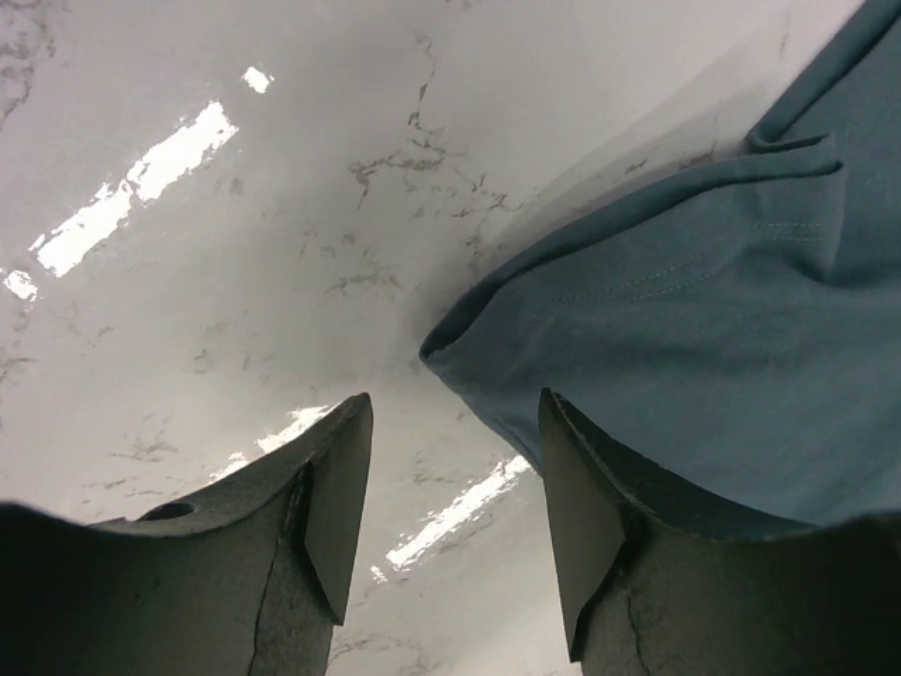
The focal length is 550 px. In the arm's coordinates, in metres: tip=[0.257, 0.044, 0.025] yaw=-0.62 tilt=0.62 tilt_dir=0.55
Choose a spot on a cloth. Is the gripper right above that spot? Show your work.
Cloth: at (714, 316)
Where the gripper would land: (436, 384)
Gap right in the picture ≈ 0.091 m
Gap up in the picture ≈ 0.015 m
Picture right, in the arm's axes = (cos(yaw), sin(yaw)) = (cos(-0.62), sin(-0.62)) = (0.814, -0.581)
Picture up, in the arm's axes = (-sin(yaw), cos(yaw)) = (0.581, 0.814)
Move = gap right · picture right + gap up · picture up = 0.091 · (0.814, -0.581) + 0.015 · (0.581, 0.814) = (0.083, -0.041) m
New position = tip + move = (0.257, 0.044) + (0.083, -0.041) = (0.340, 0.003) m
Distance to move = √(0.083² + (-0.041)²) = 0.093 m
Lined up (within 0.02 m)? 0.093 ≥ 0.02, so no
